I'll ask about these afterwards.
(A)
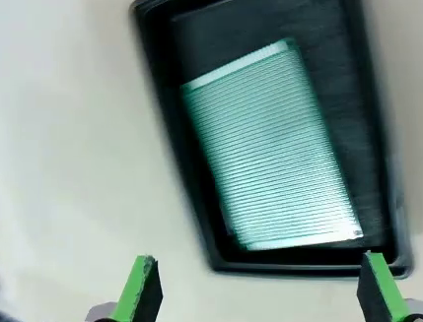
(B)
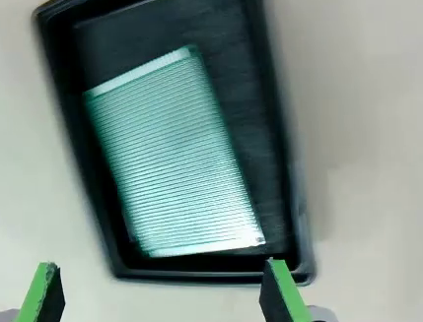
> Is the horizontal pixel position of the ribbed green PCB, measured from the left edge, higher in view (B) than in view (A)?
no
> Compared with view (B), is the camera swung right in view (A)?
no
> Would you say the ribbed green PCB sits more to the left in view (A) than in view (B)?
no
